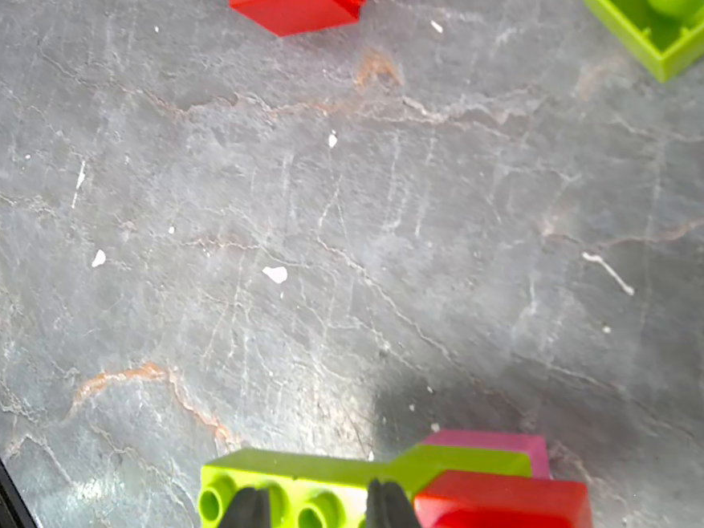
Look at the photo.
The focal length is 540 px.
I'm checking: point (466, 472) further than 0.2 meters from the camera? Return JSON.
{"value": false}
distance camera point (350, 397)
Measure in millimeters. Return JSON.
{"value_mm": 196}
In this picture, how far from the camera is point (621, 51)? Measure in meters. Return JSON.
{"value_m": 0.154}
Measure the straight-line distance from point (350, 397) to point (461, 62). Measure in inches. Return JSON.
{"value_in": 4.5}
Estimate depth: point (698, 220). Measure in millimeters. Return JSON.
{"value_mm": 145}
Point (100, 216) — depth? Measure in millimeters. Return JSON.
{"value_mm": 273}
